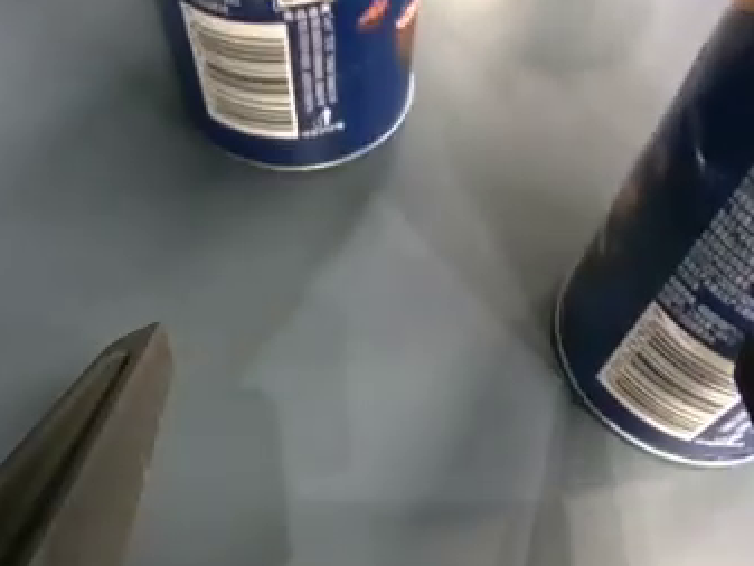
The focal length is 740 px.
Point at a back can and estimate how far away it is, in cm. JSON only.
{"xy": [280, 63], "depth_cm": 16.1}
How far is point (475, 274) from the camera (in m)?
0.182
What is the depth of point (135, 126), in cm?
19.6
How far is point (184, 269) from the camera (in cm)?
17.8
